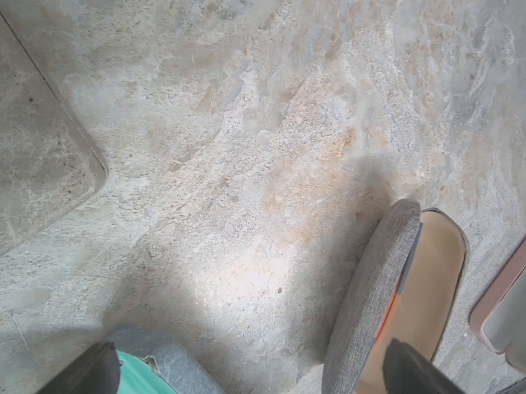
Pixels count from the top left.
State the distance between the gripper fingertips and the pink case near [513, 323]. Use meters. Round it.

about 0.40 meters

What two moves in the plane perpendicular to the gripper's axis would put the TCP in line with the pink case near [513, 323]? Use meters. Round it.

0.29 meters to the right / 0.20 meters down

